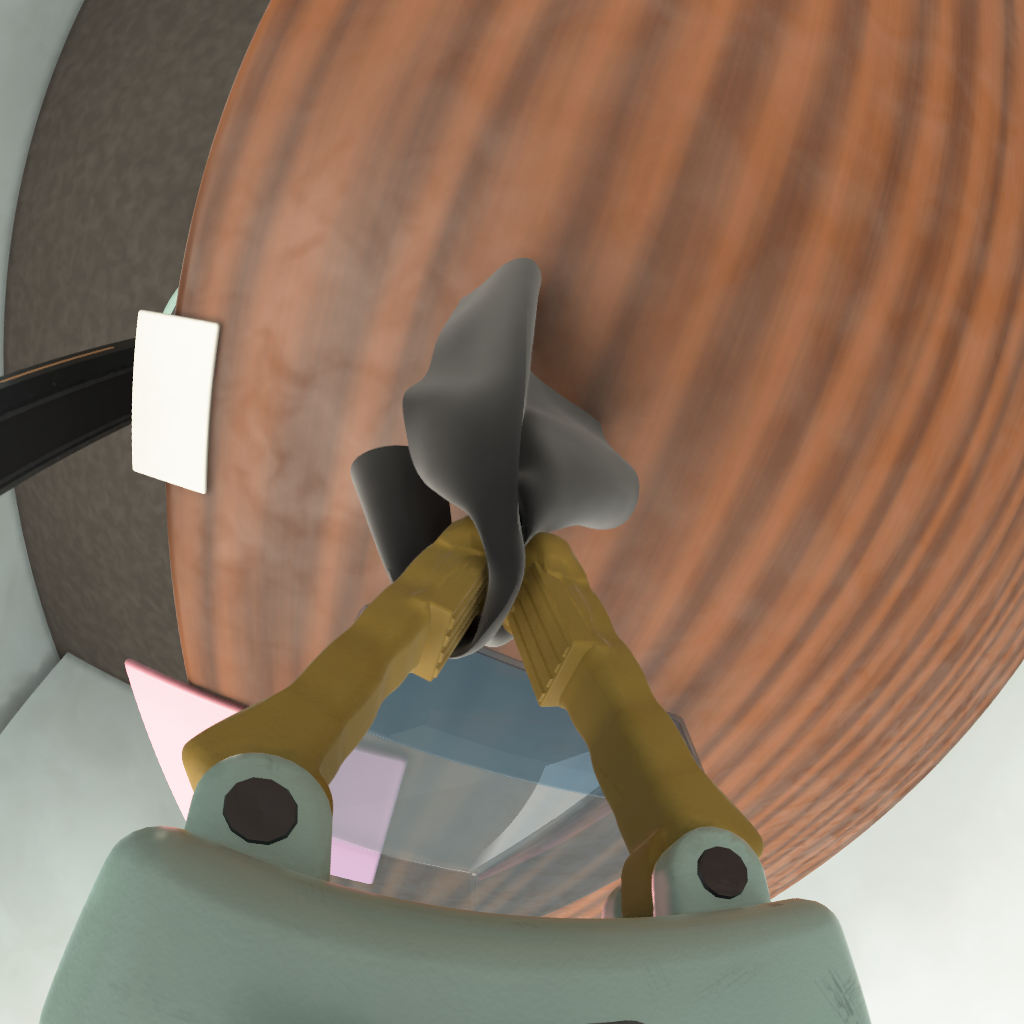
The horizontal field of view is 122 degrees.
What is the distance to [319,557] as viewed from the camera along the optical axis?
263 mm

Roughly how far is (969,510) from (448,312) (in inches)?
15.86

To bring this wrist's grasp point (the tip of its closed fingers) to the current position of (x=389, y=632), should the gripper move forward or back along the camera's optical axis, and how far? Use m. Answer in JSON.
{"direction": "back", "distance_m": 0.051}

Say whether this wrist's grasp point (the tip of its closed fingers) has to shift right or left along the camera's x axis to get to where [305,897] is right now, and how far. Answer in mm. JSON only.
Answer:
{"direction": "left", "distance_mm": 16}

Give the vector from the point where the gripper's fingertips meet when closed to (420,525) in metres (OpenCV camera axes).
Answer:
(-0.025, -0.011, 0.009)

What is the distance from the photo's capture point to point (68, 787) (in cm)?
90.5

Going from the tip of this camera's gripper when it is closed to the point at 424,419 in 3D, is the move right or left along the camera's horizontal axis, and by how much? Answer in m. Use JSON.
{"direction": "left", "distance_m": 0.020}

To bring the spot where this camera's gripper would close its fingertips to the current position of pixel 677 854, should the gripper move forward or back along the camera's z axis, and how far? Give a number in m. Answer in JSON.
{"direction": "back", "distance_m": 0.081}

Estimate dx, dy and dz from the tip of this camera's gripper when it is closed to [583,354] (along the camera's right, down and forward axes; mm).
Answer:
(36, -90, 82)

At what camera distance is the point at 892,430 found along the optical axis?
23.0 cm

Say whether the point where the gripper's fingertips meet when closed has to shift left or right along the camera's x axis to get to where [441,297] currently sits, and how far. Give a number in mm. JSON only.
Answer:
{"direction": "left", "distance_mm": 30}

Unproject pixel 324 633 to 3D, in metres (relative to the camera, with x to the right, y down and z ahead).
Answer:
(-0.121, 0.079, 0.287)

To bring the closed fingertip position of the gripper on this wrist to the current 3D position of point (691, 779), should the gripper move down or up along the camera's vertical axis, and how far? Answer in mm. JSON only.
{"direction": "down", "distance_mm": 32}

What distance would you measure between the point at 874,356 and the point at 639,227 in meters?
0.157

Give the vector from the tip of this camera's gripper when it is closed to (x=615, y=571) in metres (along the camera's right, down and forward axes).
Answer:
(0.062, 0.019, 0.133)

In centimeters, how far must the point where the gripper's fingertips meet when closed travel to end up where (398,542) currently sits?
3.1

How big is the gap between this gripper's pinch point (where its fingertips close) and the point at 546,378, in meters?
0.118

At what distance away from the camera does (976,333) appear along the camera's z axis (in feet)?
0.650

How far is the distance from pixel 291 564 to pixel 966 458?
0.470 meters

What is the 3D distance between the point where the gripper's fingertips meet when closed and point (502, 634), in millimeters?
21
